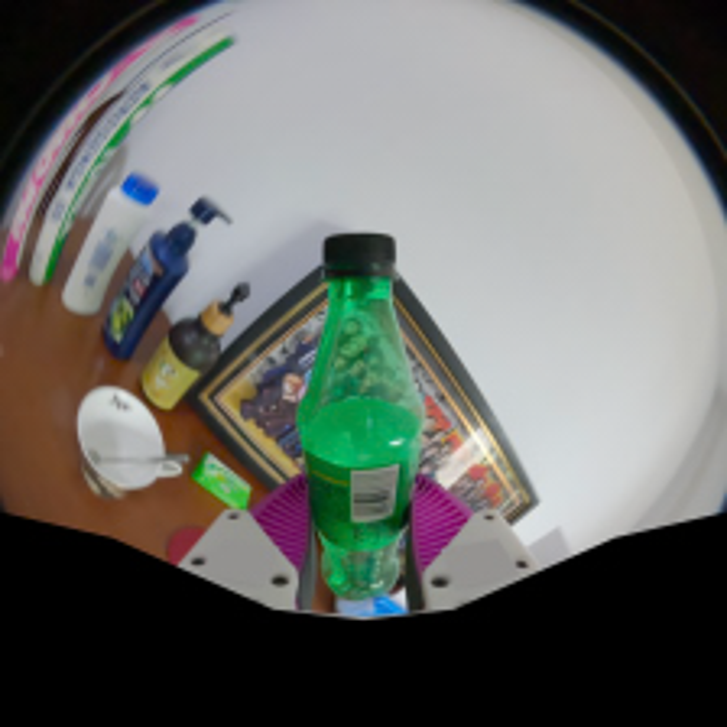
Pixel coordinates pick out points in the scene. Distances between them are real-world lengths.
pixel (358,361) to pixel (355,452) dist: 3.1 cm
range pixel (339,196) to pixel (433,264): 18.1 cm
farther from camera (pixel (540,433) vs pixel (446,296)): pixel (540,433)
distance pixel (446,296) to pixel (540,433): 35.1 cm
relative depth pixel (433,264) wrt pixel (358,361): 31.6 cm
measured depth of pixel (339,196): 38.2 cm
